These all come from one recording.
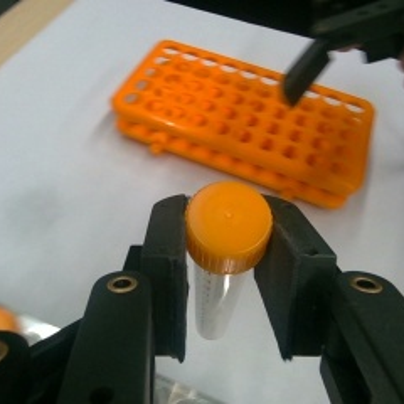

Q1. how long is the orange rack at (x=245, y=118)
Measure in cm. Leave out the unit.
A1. 24.5

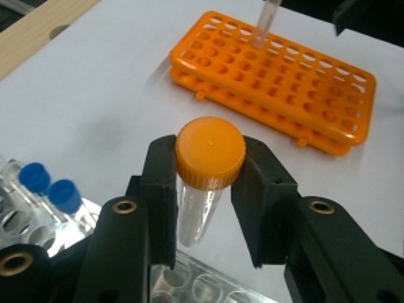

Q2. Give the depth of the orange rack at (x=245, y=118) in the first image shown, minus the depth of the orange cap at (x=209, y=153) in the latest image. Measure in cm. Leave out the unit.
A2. 26.0

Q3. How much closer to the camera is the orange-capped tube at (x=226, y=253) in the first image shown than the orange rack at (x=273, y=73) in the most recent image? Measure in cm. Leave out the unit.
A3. 26.7

